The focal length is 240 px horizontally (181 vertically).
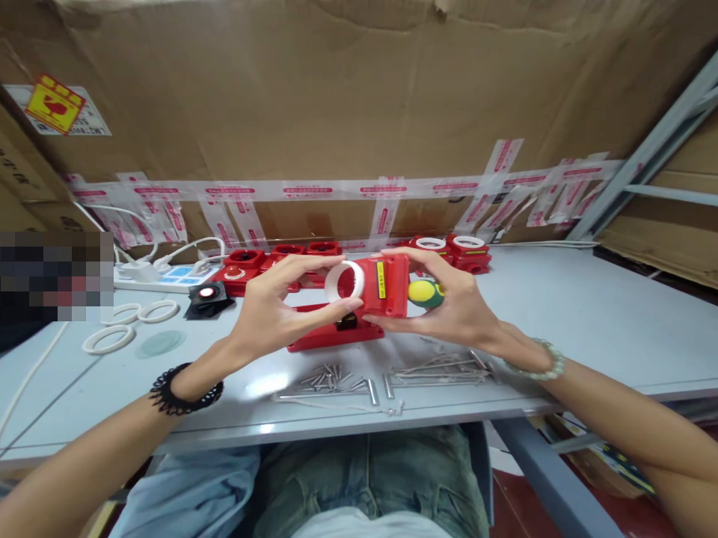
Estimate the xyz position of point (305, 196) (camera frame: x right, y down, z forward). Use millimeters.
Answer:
(-94, -169, 408)

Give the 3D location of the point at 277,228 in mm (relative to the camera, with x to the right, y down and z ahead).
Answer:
(-170, -110, 472)

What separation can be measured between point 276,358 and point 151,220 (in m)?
0.430

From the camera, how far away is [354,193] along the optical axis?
16.40 inches

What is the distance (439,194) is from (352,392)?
433 mm

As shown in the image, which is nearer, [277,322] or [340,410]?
[277,322]

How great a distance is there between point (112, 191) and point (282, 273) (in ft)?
1.520

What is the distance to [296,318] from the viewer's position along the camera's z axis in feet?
0.590

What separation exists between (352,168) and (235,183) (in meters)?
0.200

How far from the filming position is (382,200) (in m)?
0.437

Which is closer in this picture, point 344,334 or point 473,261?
point 344,334

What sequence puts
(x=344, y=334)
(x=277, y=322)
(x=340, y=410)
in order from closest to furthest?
1. (x=277, y=322)
2. (x=340, y=410)
3. (x=344, y=334)

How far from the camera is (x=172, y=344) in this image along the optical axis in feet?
0.987

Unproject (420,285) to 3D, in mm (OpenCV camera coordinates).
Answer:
(48, 17, 193)

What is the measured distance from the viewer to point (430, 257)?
198 millimetres

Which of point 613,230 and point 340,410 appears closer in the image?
point 340,410

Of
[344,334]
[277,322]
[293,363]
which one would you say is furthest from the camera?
[344,334]

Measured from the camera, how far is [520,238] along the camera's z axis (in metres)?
0.610

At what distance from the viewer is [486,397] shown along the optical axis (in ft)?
0.843

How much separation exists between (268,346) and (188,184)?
0.399 m

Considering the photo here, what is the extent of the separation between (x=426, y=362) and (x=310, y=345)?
144 millimetres

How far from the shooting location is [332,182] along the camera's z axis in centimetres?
39.7

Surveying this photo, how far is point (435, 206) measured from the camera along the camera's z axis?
18.71 inches
